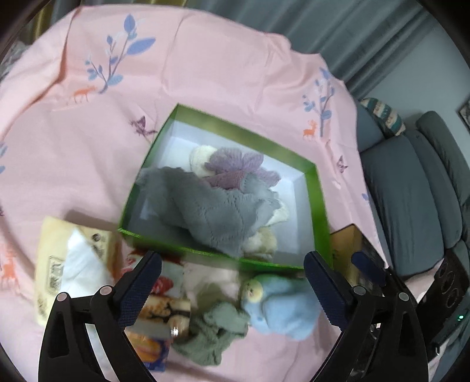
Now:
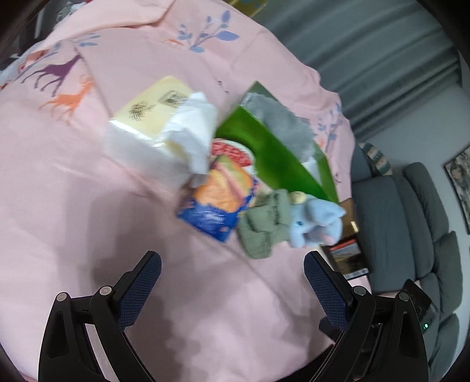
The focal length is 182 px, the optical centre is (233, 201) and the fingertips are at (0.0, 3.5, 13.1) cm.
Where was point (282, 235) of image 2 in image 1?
[233, 340]
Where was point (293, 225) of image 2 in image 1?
[253, 320]
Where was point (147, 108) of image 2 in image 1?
[44, 305]
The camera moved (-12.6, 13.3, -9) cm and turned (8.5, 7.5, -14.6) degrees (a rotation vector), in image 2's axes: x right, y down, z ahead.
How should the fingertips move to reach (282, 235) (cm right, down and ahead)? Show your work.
Match in image 1: (233, 340)
Lens distortion: too large to triangulate
Estimated depth: about 23.5 cm
Right of the camera: about 6.6 cm
Down from the camera: about 4.6 cm
From the fingertips = (right, down, depth) - fingertips = (6.6, 4.6, 23.5) - (0.0, 3.5, 13.1) = (6.6, 1.1, 10.4) cm
Between the fingers? no
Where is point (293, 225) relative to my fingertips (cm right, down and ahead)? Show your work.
Match in image 1: (253, 320)
Lens distortion: too large to triangulate
Estimated depth: about 25.0 cm
Right of the camera: about 8.8 cm
Down from the camera: about 3.6 cm
From the fingertips = (right, down, depth) - fingertips = (8.8, 3.6, 25.0) - (0.0, 3.5, 13.1) = (8.8, 0.1, 11.9) cm
Between the fingers? no
